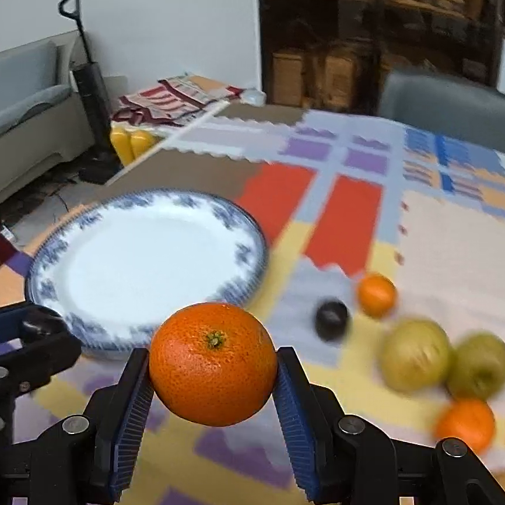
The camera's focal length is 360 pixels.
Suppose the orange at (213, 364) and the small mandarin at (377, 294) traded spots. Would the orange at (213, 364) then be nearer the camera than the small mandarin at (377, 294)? no
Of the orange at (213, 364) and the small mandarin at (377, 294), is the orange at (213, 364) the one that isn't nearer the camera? no
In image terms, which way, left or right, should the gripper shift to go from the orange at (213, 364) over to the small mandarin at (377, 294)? right
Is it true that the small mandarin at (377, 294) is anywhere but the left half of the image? yes
